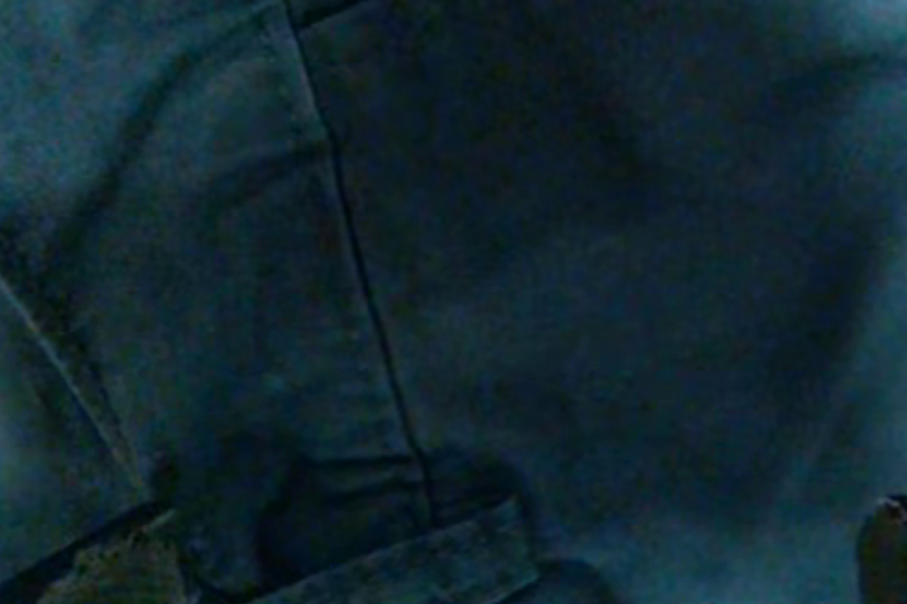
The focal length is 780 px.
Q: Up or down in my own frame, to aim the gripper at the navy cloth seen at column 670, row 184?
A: up
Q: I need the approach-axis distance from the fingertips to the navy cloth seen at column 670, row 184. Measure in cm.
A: 5.0
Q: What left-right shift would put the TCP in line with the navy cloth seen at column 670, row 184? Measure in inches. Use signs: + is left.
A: -0.9
